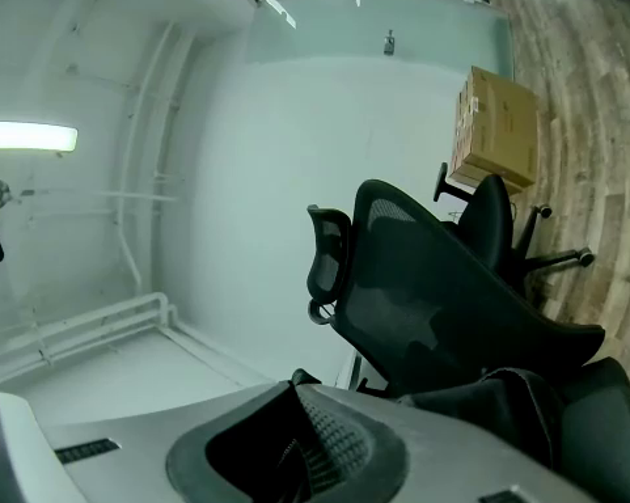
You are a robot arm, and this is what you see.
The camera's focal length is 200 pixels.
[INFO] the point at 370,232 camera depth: 0.48 m
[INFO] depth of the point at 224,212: 1.83 m
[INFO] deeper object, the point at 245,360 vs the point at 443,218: the point at 245,360
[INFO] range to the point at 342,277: 0.62 m
